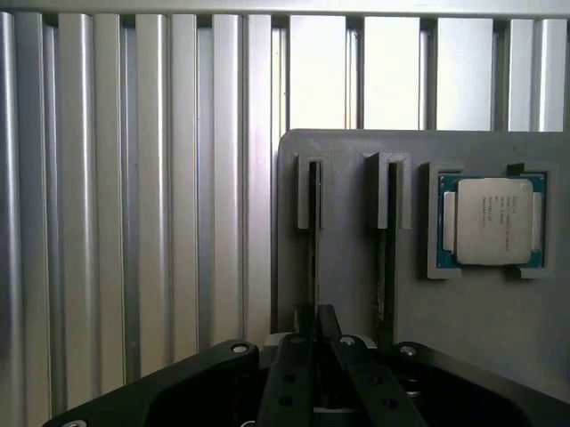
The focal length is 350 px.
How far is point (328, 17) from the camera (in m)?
0.18
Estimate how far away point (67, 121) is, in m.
0.18
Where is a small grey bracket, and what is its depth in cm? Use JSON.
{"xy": [549, 169], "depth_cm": 17.1}
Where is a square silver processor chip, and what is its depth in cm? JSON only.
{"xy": [493, 236], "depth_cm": 16.8}
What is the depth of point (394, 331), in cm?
15.6
